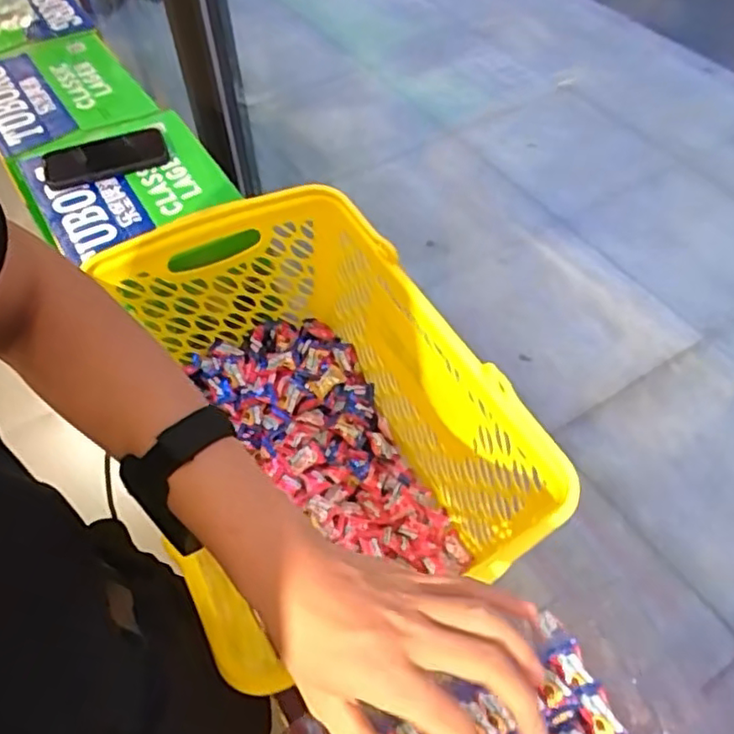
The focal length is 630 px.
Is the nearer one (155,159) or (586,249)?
(155,159)

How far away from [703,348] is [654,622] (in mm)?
799

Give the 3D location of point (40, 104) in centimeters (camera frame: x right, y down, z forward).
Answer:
(-45.5, -36.6, 88.5)

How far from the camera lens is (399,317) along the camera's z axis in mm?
683

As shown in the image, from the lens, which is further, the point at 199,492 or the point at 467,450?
the point at 467,450

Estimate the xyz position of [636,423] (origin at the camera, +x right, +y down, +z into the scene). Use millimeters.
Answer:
(682, 144, 1606)

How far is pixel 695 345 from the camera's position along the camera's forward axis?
1.739 metres

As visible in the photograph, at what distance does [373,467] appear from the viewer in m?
0.756

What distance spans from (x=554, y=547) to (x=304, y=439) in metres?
0.824

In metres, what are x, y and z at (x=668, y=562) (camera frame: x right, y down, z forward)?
(0.663, 0.429, 1.392)

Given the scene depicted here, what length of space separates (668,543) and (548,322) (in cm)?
67.6

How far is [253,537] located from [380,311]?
1.343 ft

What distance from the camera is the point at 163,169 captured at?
80.1 cm

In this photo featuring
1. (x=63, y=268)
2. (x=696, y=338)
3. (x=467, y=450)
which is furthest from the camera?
(x=696, y=338)

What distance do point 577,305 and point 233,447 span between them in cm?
163.7

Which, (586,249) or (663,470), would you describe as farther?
(586,249)

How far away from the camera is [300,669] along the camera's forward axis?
0.339 metres

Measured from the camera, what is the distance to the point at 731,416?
1618 millimetres

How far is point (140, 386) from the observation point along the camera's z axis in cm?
36.3

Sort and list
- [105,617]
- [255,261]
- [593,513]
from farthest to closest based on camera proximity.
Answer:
[593,513]
[255,261]
[105,617]

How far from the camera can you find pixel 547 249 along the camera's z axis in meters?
1.982

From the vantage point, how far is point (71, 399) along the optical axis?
376 millimetres

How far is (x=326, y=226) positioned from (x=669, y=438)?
121.4cm
